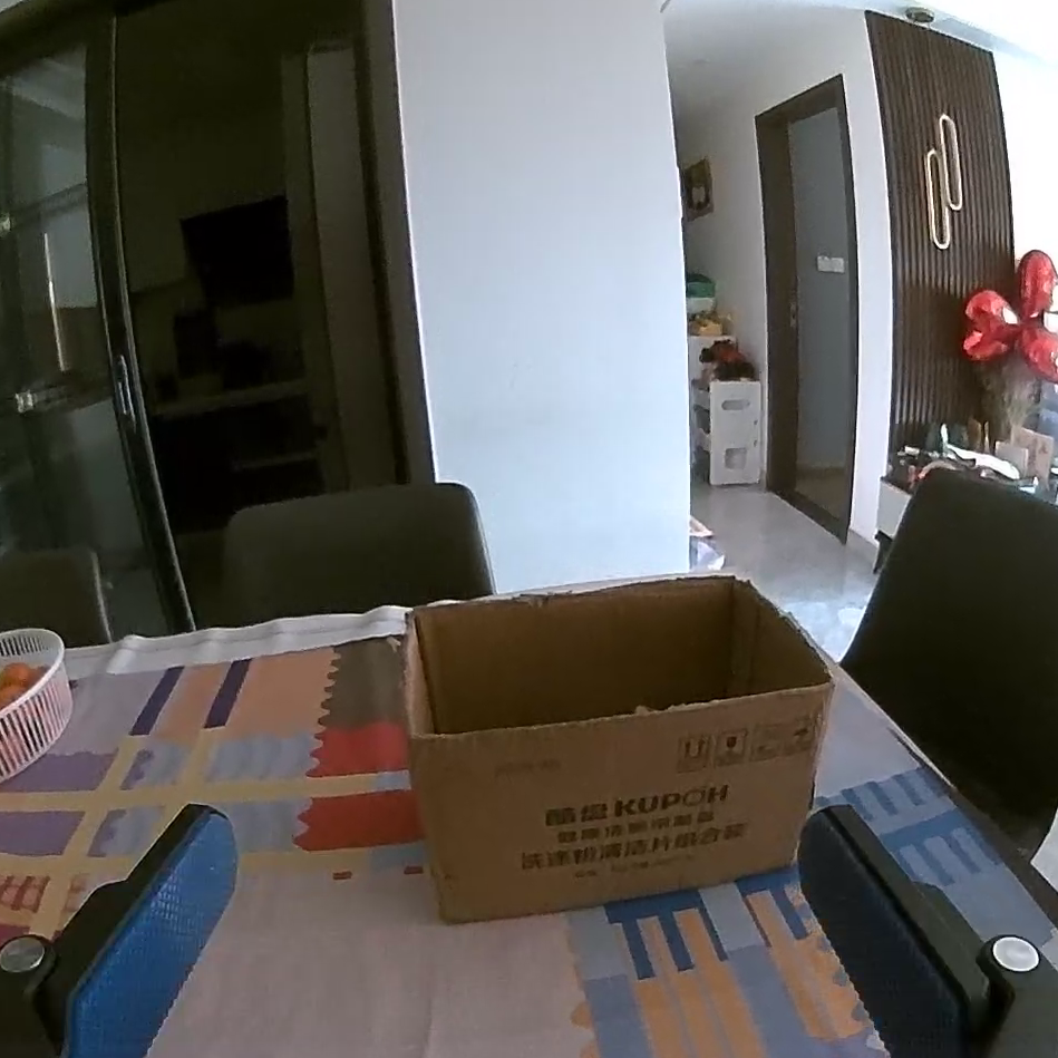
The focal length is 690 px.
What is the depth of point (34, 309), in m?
1.34
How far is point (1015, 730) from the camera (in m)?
0.67
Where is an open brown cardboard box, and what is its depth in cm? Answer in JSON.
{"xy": [617, 750], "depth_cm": 33.9}
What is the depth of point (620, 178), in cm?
126.8
